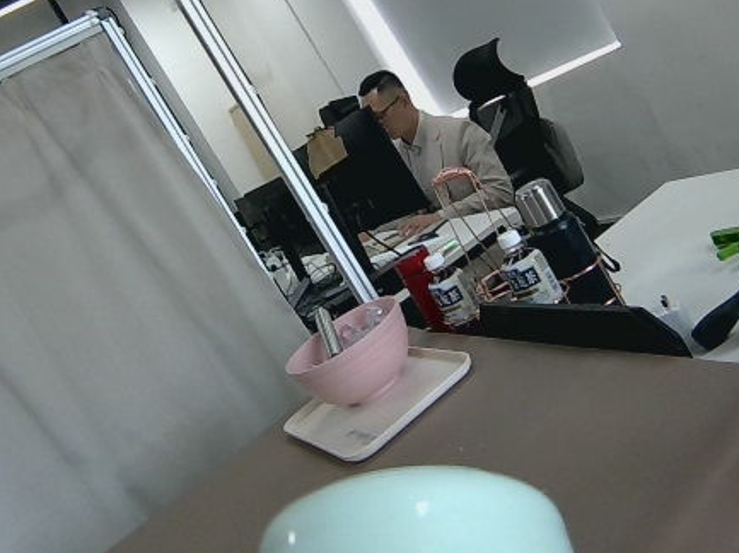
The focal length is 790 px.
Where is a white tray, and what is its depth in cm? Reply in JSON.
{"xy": [350, 432], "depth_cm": 107.6}
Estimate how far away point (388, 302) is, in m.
1.230
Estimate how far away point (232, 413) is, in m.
1.864
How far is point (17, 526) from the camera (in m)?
1.675
